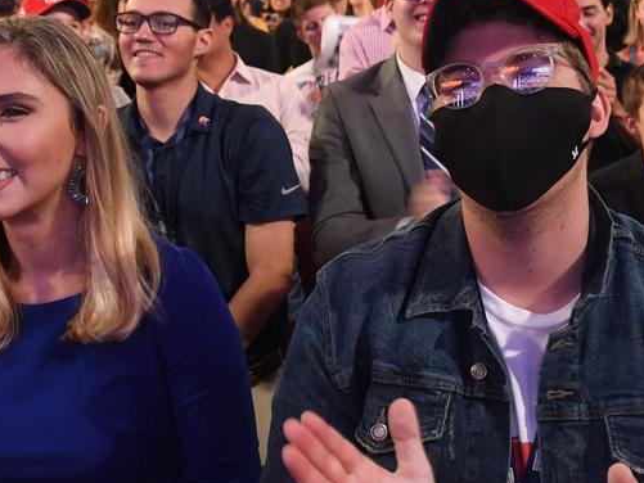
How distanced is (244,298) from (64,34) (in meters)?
1.26

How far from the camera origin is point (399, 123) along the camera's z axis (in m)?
3.37

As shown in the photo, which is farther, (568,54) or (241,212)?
(241,212)

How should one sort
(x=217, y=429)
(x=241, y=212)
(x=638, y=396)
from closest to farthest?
(x=638, y=396)
(x=217, y=429)
(x=241, y=212)

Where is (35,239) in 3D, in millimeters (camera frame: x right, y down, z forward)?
(-491, -4, 2104)

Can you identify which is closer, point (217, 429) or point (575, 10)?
point (575, 10)

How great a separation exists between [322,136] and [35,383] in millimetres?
1632

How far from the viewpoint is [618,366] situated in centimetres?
147

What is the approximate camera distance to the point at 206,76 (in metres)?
4.92

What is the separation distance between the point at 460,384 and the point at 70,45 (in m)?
1.04

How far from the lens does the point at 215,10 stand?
5.23m

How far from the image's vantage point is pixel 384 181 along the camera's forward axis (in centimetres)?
332

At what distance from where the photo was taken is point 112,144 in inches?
84.9

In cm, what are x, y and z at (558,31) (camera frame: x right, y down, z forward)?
(32, -28, 153)

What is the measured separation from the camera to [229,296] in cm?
340

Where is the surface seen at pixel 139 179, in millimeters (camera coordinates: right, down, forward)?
(-387, -135, 2576)

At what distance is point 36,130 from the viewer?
2.05 m

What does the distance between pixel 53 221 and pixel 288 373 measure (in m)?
0.69

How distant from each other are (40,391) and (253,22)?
20.9 ft

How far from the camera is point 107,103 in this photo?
7.17 feet

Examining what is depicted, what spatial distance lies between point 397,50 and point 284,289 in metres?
0.86

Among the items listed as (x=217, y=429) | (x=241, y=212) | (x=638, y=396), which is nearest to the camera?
(x=638, y=396)

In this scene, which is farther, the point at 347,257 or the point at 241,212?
the point at 241,212
